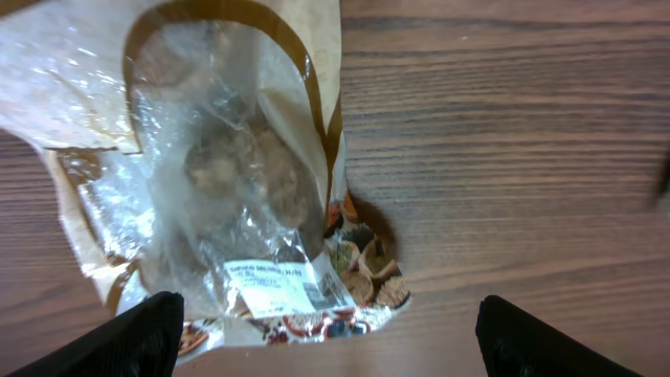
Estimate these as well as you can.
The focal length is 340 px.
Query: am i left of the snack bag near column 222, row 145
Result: no
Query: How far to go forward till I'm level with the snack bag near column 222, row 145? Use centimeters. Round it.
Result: Along the tool axis, the snack bag near column 222, row 145 sits beyond the tool tip by 4 cm.
